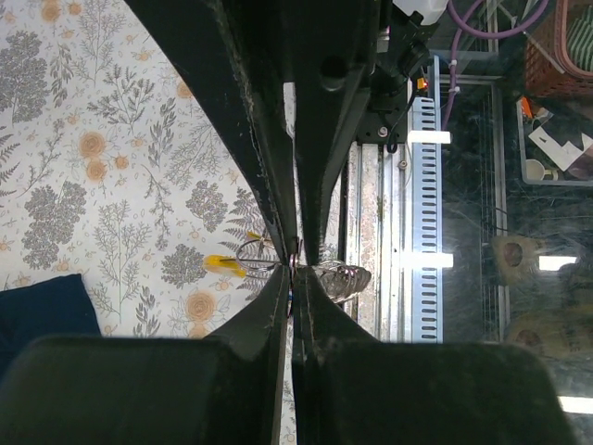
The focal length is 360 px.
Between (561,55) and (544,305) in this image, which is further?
(561,55)

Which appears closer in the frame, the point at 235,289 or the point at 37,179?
the point at 235,289

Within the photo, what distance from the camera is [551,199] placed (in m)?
0.492

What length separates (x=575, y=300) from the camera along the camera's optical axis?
0.468 m

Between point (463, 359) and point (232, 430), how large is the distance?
26mm

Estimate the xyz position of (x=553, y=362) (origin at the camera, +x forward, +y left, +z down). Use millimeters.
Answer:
(456, -327, 172)

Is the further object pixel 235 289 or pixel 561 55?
pixel 561 55

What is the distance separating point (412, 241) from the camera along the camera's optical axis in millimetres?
487

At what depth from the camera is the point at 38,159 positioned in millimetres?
524

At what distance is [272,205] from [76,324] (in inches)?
17.55

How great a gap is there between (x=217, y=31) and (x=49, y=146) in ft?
1.863

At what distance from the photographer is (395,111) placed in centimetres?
50.7

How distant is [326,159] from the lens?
11.1 centimetres

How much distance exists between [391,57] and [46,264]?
524mm

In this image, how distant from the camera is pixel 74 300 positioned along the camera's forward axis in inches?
18.10

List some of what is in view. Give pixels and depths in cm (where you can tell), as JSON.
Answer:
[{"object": "keyring", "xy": [257, 251]}, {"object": "yellow-tagged key", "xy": [225, 266], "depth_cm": 48.6}]

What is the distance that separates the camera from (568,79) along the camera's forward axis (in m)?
0.522

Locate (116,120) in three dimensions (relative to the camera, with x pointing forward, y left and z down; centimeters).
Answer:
(53.0, 27.1, -15.8)
